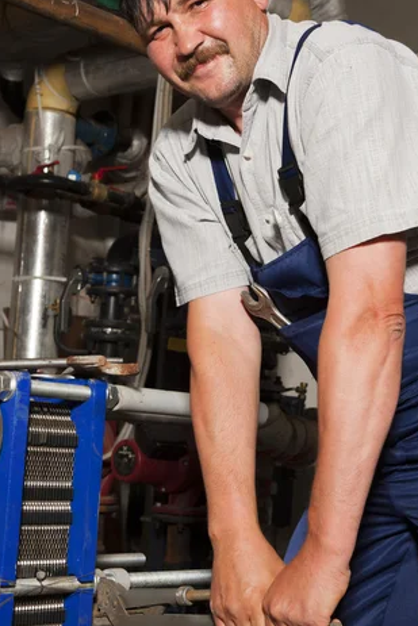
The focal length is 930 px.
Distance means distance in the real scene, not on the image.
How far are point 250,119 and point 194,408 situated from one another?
1.57ft

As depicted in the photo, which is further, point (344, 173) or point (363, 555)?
point (363, 555)

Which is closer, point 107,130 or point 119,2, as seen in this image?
point 119,2

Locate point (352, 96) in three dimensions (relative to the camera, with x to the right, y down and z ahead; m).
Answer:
(0.19, -0.28, 1.19)

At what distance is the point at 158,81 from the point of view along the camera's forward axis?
252cm

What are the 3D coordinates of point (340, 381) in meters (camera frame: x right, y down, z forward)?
(0.16, 0.09, 1.15)

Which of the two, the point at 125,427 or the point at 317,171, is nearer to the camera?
the point at 317,171

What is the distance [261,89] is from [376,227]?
0.35 metres

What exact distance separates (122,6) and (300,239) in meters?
0.49

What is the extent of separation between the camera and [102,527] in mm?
3137

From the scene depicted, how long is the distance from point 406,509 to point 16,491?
0.58 metres

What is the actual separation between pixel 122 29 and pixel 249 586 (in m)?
1.49

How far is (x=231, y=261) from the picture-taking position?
60.8 inches

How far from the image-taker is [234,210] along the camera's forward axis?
149cm

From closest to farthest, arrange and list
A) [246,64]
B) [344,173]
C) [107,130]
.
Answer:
[344,173], [246,64], [107,130]

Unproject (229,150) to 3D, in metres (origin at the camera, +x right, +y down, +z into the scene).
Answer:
(0.03, -0.26, 1.51)

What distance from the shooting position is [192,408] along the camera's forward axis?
154 centimetres

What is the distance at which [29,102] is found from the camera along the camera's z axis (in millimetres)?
3215

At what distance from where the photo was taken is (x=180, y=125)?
161 centimetres

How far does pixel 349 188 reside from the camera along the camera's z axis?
1168mm

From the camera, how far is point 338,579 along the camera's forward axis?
1.15m

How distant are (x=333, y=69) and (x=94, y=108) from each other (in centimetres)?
253

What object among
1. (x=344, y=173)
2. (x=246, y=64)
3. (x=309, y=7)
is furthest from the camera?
(x=309, y=7)
